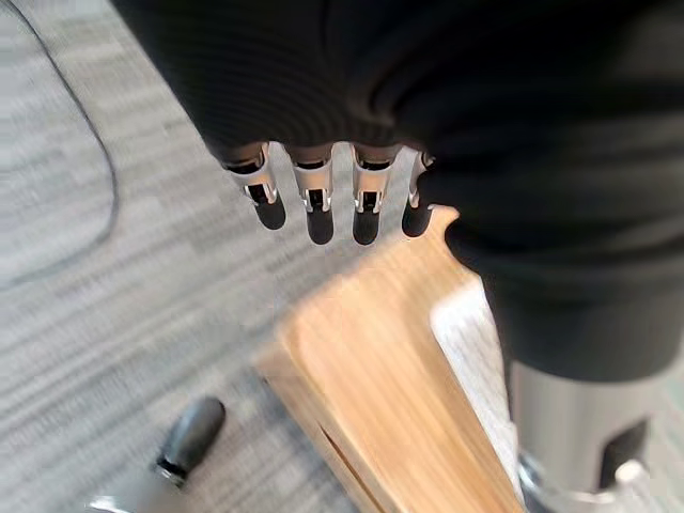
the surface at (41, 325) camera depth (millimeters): 486
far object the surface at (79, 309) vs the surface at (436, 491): surface at (79, 309)
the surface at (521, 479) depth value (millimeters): 68
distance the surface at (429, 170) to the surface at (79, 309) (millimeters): 616
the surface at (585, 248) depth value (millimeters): 46
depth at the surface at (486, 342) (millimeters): 169
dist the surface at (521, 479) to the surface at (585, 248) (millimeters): 50
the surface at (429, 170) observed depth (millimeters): 62
